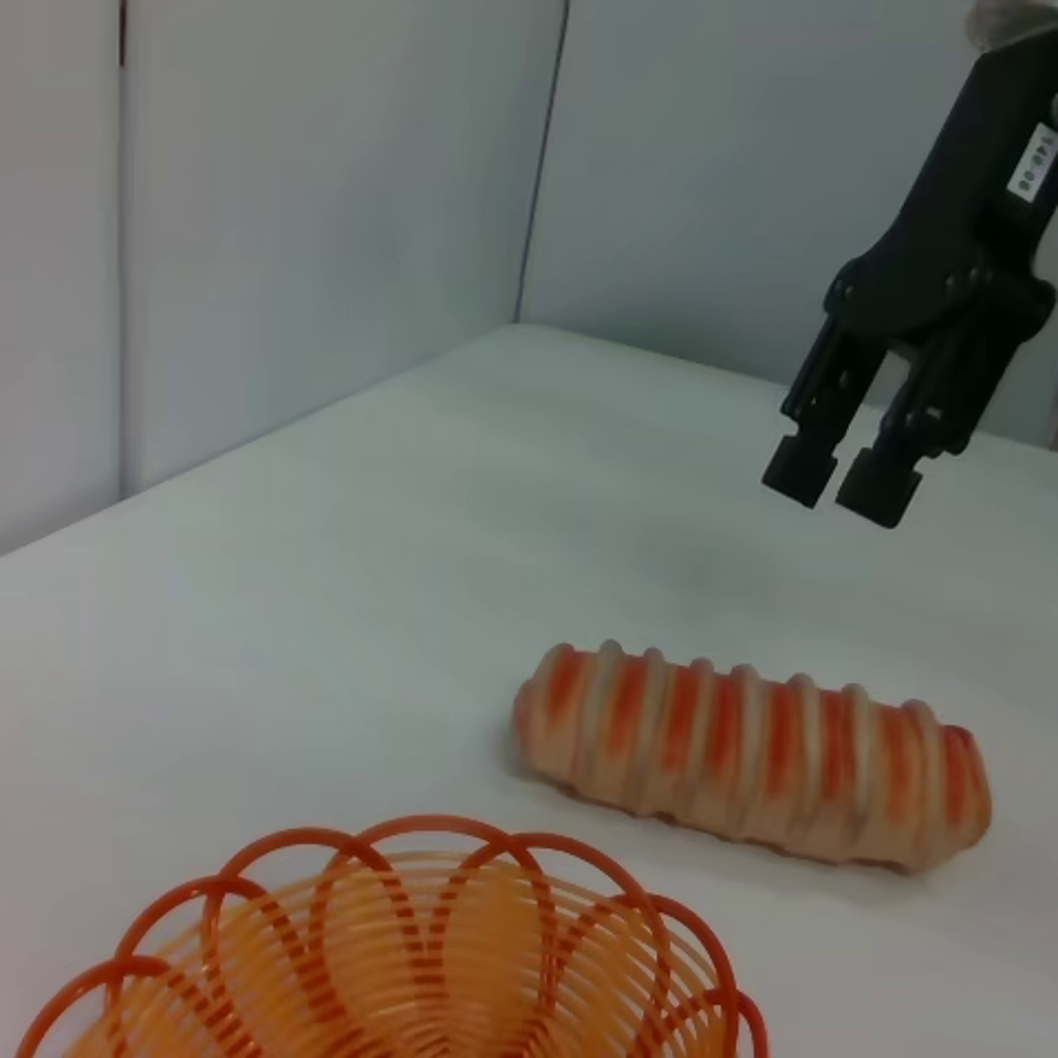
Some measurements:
The real width of the loaf is roughly 5.0 cm.
The true length of the loaf, not its pixel size, is 14.3 cm.
The distance from the camera to the loaf comes out to 39.5 cm.
